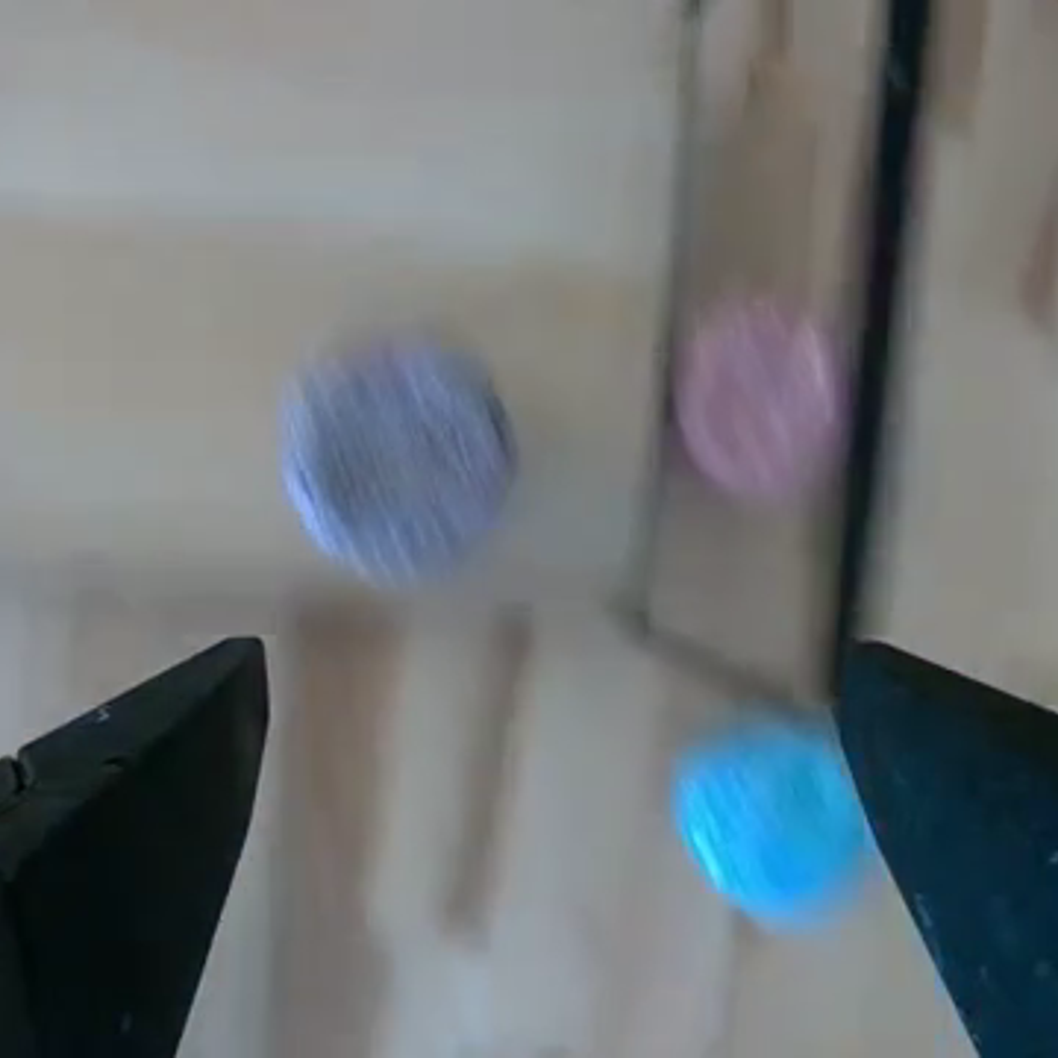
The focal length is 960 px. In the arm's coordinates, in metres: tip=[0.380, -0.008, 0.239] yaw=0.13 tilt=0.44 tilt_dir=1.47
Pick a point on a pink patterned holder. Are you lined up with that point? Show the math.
Pink patterned holder: at (762, 386)
Where the gripper would land: (435, 642)
Gap right in the picture: about 0.102 m
Gap up in the picture: about 0.083 m
Picture right, in the arm's axes = (cos(yaw), sin(yaw)) = (cos(0.13), sin(0.13)) = (0.992, 0.130)
Picture up, in the arm's axes = (-sin(yaw), cos(yaw)) = (-0.130, 0.992)
Move = gap right * picture right + gap up * picture up = 0.102 * (0.992, 0.130) + 0.083 * (-0.130, 0.992) = (0.090, 0.096) m
New position = tip + move = (0.380, -0.008) + (0.090, 0.096) = (0.470, 0.088) m
Distance to move = sqrt(0.090^2 + 0.096^2) = 0.132 m
Lined up (within 0.02 m)? 0.132 >= 0.02, so no
